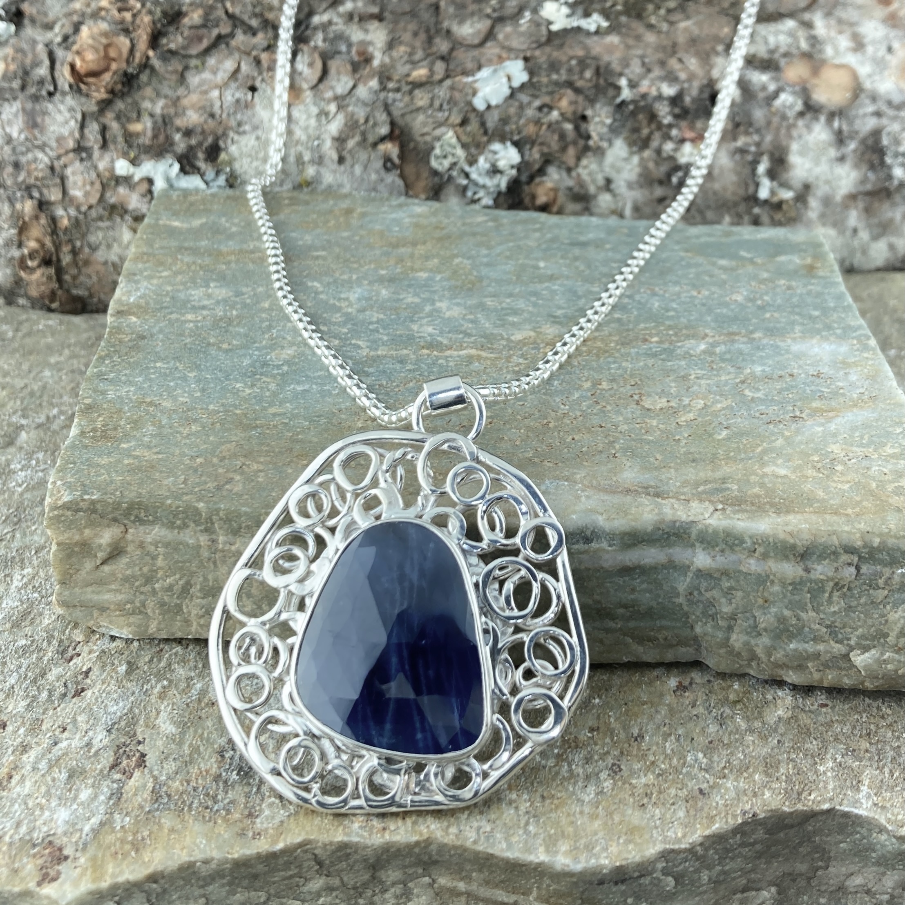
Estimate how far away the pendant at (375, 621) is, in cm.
12.4
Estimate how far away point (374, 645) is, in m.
0.120
